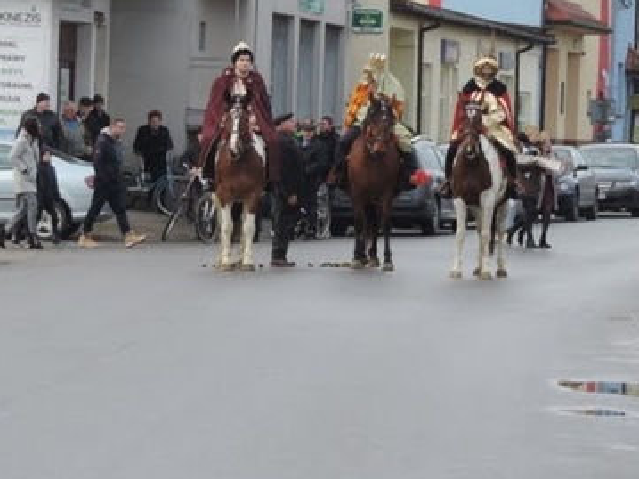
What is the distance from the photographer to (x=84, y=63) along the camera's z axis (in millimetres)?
40036

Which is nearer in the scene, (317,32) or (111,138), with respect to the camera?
(111,138)

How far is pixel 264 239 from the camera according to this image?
36344 mm

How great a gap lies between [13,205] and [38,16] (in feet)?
19.4

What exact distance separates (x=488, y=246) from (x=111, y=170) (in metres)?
6.16

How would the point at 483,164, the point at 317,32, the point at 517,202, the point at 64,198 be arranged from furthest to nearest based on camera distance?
the point at 317,32
the point at 517,202
the point at 64,198
the point at 483,164

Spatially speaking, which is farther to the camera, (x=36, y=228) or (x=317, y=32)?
(x=317, y=32)

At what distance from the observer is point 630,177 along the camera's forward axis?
178 feet

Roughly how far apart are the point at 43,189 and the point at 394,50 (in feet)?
84.0

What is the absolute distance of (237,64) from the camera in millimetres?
27007

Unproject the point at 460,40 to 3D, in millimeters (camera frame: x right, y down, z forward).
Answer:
(3552, -5036, 60806)

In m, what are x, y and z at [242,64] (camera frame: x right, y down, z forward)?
(-0.86, -1.95, 26.99)

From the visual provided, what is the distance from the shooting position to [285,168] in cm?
3000

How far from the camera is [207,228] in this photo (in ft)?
113

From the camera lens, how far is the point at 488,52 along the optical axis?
200 ft

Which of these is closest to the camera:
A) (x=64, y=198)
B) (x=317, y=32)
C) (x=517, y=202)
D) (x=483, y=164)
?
(x=483, y=164)

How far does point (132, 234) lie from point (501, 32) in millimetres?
31905

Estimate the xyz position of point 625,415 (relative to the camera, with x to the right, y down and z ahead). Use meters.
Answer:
(1.88, 1.08, 14.81)

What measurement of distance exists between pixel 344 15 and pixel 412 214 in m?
13.0

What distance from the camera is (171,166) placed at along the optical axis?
130 feet

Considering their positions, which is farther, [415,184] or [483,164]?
[415,184]

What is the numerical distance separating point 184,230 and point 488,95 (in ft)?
29.8

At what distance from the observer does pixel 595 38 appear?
260 feet
